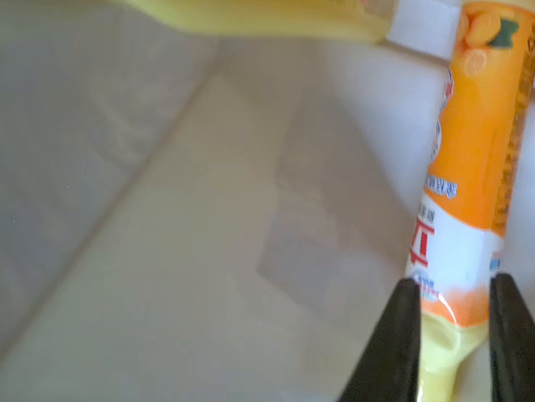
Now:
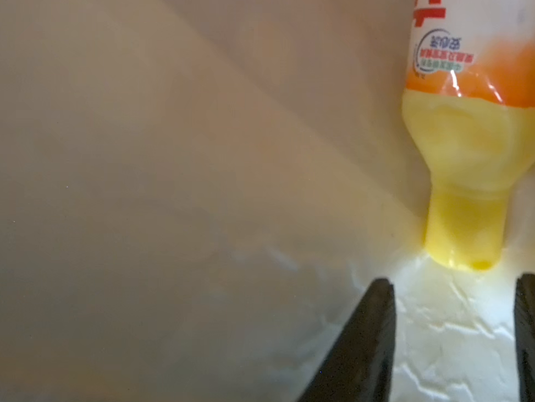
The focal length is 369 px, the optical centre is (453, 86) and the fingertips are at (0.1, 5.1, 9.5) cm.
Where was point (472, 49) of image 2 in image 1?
[440, 289]
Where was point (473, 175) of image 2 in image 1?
[437, 359]
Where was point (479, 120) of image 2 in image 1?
[442, 328]
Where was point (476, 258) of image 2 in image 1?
out of view
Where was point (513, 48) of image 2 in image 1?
[462, 292]
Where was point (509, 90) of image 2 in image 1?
[459, 316]
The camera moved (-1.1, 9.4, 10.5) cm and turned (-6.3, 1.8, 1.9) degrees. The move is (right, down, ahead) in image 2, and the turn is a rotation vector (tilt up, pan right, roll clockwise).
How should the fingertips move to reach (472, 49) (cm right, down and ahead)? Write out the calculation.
Same point in image 1: (440, 289)
Lens distortion: small, but non-square pixels can throw off triangulation
Estimated depth ≈ 10.4 cm
Right of the camera = (x - centre x) · depth / focal length = (472 - 453) · 10.4 / 369 = 0.5 cm
Down from the camera = (y - centre y) · depth / focal length = (49 - 86) · 10.4 / 369 = -1.0 cm
From the fingertips = (right, down, depth) - fingertips = (0.5, -1.0, 10.4) - (0.1, 5.1, 9.5) = (0.4, -6.1, 0.9) cm
Would the fingertips close on that exact spot? no
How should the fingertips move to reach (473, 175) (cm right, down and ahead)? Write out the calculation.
Same point in image 1: (437, 359)
Lens distortion: small, but non-square pixels can throw off triangulation
Estimated depth ≈ 11.3 cm
Right of the camera ≈ 0.6 cm
Down from the camera ≈ 2.5 cm
From the fingertips = (right, down, depth) - fingertips = (0.6, 2.5, 11.3) - (0.1, 5.1, 9.5) = (0.5, -2.6, 1.8) cm
Would the fingertips close on that exact spot? no
